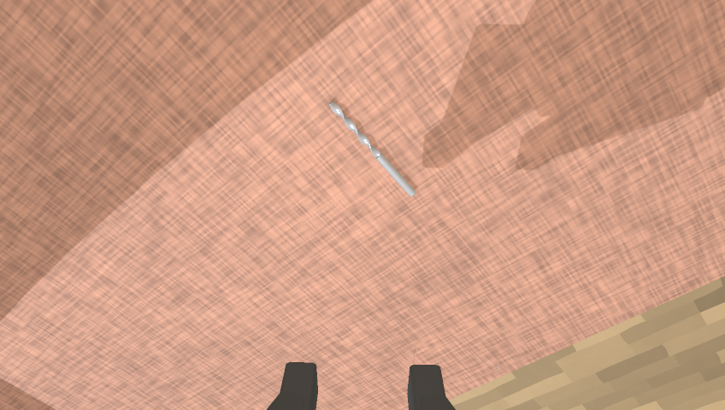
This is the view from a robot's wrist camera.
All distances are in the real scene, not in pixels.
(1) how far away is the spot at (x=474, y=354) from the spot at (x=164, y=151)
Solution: Close to 19.5 centimetres.
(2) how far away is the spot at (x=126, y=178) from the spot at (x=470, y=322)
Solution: Close to 18.6 centimetres.
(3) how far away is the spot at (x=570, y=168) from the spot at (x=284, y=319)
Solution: Close to 16.2 centimetres.
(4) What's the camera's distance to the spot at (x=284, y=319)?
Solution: Estimated at 22.7 centimetres.
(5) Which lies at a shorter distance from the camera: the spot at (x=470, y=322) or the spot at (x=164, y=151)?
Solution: The spot at (x=164, y=151), I think.
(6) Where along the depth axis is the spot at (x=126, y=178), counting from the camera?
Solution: It's 18.6 centimetres away.
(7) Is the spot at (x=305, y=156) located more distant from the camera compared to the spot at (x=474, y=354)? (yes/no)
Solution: No
